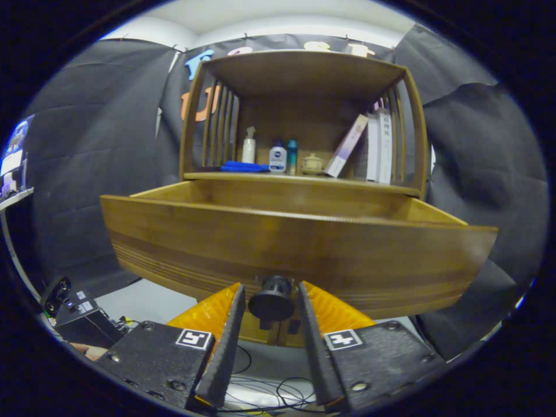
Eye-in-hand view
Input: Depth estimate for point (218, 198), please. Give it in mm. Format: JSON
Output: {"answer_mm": 405}
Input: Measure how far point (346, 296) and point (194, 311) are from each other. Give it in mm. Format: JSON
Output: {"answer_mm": 136}
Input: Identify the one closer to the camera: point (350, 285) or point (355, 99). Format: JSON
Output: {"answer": "point (350, 285)"}
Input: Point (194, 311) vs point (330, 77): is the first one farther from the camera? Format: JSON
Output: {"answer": false}
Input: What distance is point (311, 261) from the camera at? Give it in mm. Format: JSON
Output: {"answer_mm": 146}
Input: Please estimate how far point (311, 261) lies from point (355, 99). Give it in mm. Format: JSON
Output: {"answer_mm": 723}
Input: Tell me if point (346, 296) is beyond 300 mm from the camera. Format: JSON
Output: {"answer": false}
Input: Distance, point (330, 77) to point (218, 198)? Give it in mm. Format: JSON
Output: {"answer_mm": 536}
